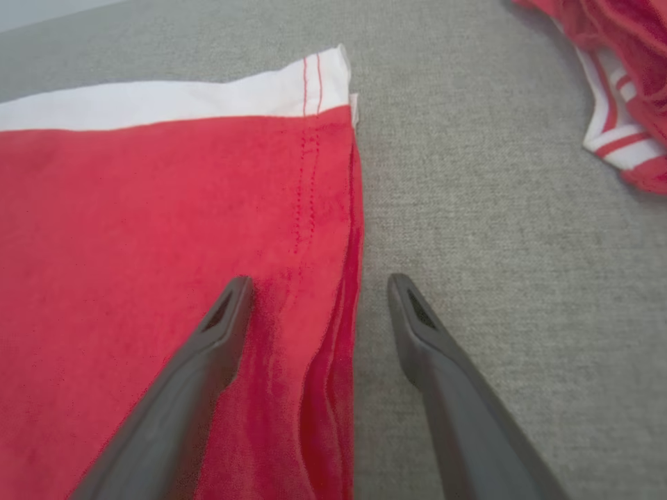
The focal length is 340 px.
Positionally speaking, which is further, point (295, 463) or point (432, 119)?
point (432, 119)

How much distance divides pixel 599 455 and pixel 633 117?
0.106 metres

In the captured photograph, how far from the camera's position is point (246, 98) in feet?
0.508

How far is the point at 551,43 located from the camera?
0.494 ft

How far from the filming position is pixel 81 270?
0.127 meters

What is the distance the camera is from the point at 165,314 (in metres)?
0.111

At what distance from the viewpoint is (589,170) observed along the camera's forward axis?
11.5 cm

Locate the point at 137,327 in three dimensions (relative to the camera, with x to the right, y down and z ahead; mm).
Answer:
(-65, 26, 111)

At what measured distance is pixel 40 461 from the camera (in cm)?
9.5

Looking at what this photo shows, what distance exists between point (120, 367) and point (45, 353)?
3.2 cm

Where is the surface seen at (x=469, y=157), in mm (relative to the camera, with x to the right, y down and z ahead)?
(49, -33, 125)

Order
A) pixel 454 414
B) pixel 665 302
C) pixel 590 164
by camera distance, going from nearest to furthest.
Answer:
pixel 454 414 < pixel 665 302 < pixel 590 164

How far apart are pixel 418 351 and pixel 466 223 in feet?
0.166

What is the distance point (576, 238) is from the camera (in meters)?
0.104

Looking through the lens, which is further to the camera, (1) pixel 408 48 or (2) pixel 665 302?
(1) pixel 408 48

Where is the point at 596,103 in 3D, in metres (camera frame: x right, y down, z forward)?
(0.094, -0.053, 0.123)

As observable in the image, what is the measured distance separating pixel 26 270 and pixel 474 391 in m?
0.166

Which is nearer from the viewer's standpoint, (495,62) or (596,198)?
(596,198)

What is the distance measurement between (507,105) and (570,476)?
0.125m

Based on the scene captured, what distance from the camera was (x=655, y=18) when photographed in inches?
4.01

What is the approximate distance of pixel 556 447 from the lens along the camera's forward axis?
80mm

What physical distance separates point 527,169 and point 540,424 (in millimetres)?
82

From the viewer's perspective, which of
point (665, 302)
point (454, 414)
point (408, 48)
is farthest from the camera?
point (408, 48)
